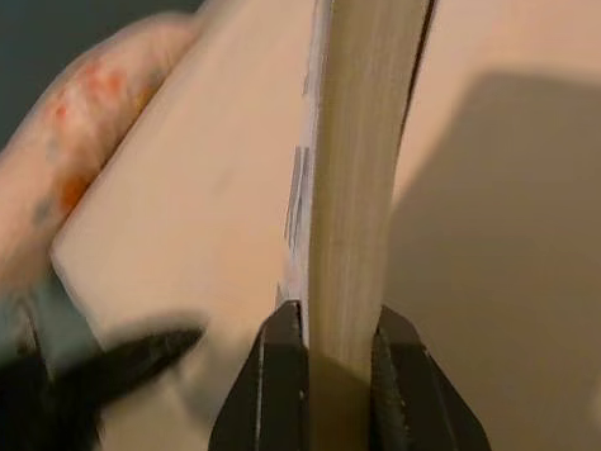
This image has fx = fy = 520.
Q1. how about point (x=307, y=331), is it farther than 6 cm from the camera
Reply YES or NO.
A1. YES

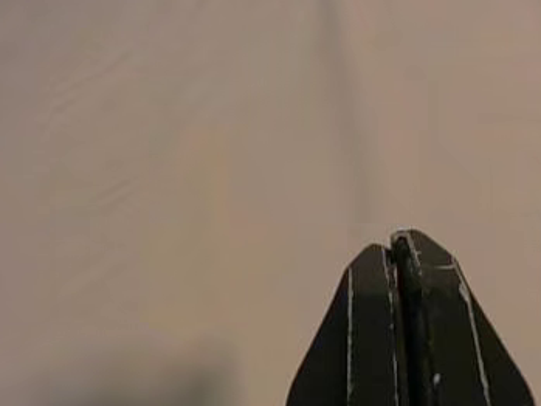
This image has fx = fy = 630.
Q2. how about point (x=386, y=309), is it farther than 10 cm from the camera
Reply YES or NO.
A2. NO

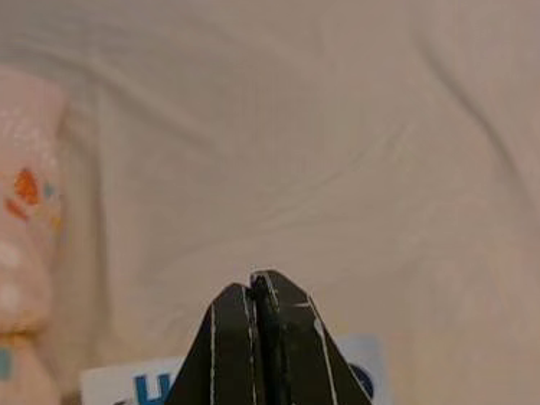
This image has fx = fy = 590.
Q3. how about point (x=496, y=227), is it farther than 30 cm from the camera
Reply YES or NO.
A3. YES

